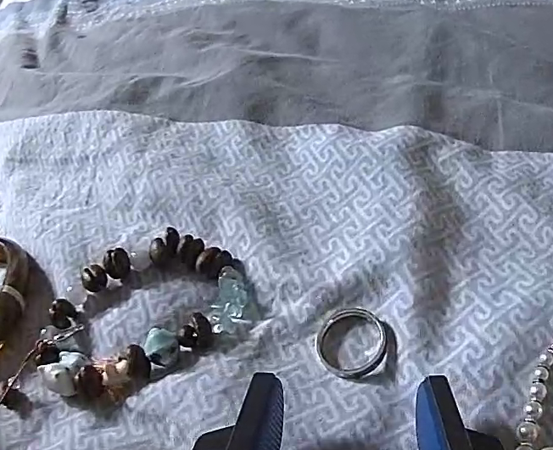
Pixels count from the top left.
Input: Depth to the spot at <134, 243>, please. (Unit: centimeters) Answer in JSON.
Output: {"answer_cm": 18.9}
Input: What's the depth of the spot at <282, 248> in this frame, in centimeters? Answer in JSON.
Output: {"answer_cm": 17.3}
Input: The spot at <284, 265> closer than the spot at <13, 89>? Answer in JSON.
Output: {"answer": true}
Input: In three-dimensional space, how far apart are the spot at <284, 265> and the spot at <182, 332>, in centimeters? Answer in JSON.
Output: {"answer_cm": 3.9}
